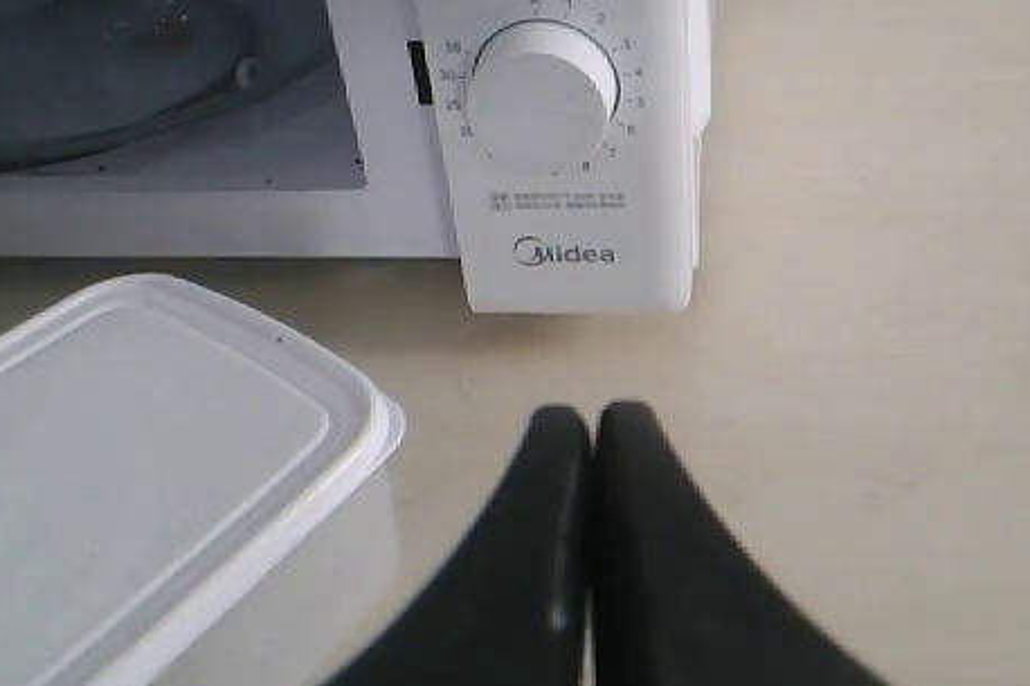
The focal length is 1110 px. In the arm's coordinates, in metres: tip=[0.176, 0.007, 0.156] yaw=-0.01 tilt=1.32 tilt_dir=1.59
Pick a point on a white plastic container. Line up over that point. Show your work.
White plastic container: pixel (100, 482)
Where the gripper would land: below the image
Error right in the image ≈ -0.138 m
Error up in the image ≈ 0.111 m
Image right, in the arm's axes = (cos(yaw), sin(yaw)) = (cos(-0.01), sin(-0.01)) = (1.000, -0.010)
Image up, in the arm's axes = (-sin(yaw), cos(yaw)) = (0.010, 1.000)
Move = error right × image right + error up × image up = -0.138 × (1.000, -0.010) + 0.111 × (0.010, 1.000) = (-0.137, 0.112) m
Goal = tip + move = (0.176, 0.007) + (-0.137, 0.112) = (0.039, 0.119) m
Distance to move = √((-0.137)² + 0.112²) = 0.177 m
Lined up before moving (within 0.02 m)? 0.177 ≥ 0.02, so no
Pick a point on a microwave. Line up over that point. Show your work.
Microwave: pixel (556, 122)
Where the gripper would land: below the image
Error right in the image ≈ -0.019 m
Error up in the image ≈ 0.205 m
Image right, in the arm's axes = (cos(yaw), sin(yaw)) = (cos(-0.01), sin(-0.01)) = (1.000, -0.010)
Image up, in the arm's axes = (-sin(yaw), cos(yaw)) = (0.010, 1.000)
Move = error right × image right + error up × image up = -0.019 × (1.000, -0.010) + 0.205 × (0.010, 1.000) = (-0.017, 0.205) m
Goal = tip + move = (0.176, 0.007) + (-0.017, 0.205) = (0.159, 0.212) m
Distance to move = √((-0.017)² + 0.205²) = 0.206 m
Lined up before moving (within 0.02 m)? 0.206 ≥ 0.02, so no
